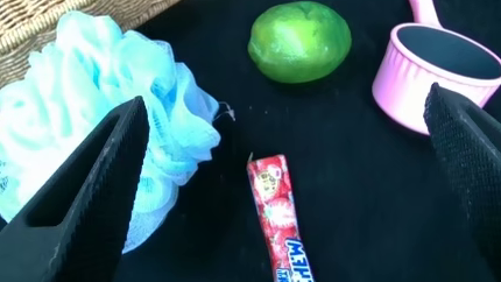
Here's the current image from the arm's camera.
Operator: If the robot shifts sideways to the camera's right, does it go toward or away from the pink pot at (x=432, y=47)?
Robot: toward
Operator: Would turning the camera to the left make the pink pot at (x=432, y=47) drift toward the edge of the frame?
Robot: yes
